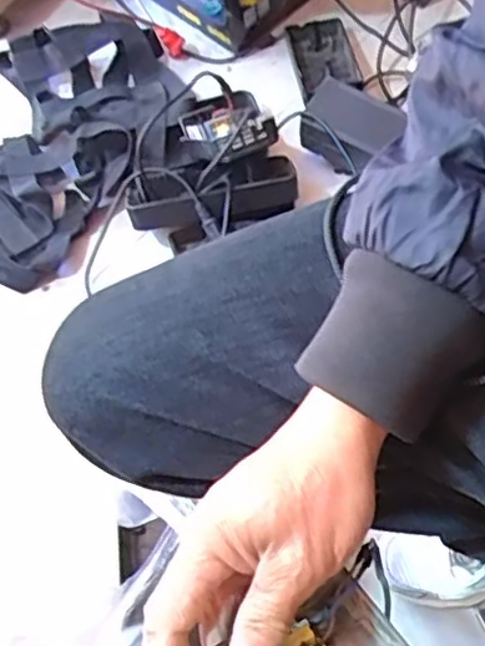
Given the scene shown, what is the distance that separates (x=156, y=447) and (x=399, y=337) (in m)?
0.171

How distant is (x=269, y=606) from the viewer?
1.033 feet

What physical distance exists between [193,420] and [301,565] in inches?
5.00

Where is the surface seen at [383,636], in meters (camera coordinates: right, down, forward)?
(0.070, 0.158, 0.345)

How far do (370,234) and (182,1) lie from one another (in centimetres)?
91.6

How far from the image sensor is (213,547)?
31.8 centimetres

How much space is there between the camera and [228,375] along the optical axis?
1.350 feet

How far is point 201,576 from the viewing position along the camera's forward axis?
317mm

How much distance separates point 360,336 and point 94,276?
664 mm

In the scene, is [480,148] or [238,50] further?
[238,50]

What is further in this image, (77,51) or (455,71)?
(77,51)

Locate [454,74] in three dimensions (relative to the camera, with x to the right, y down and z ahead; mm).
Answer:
(97, -112, 333)

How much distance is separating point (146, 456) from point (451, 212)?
22.5 centimetres

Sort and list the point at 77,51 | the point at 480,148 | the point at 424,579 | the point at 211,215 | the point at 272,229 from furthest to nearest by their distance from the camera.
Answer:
the point at 77,51, the point at 211,215, the point at 424,579, the point at 272,229, the point at 480,148

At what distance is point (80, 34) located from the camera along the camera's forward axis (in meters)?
1.067

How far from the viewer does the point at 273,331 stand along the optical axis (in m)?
0.412

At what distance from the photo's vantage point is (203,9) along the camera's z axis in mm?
1097

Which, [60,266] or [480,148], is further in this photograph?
[60,266]

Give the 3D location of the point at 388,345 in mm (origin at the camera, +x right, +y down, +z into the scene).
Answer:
(68, 11, 331)

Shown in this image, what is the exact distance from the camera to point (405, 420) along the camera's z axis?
34.5cm

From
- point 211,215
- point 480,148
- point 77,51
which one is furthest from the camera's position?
point 77,51

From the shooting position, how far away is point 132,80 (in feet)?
3.536

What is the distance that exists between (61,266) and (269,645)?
2.302ft
